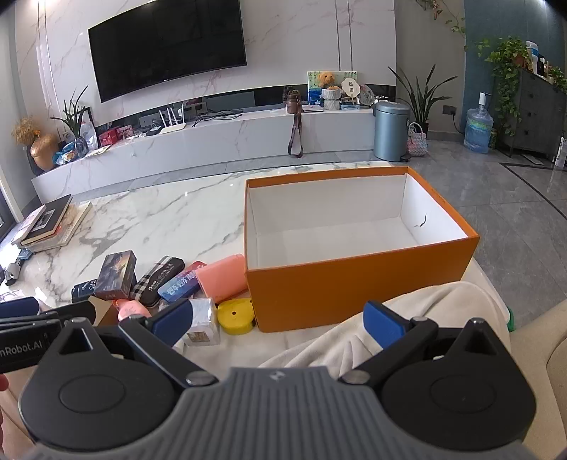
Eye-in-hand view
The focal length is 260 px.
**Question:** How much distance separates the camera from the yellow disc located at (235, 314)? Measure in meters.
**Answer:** 0.34 meters

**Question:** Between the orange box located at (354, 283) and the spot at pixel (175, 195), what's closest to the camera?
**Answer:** the orange box located at (354, 283)

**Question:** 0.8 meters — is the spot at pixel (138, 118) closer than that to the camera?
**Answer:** no

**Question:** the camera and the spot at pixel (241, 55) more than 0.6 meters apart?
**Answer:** yes

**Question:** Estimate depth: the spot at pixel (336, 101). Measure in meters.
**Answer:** 1.77 meters

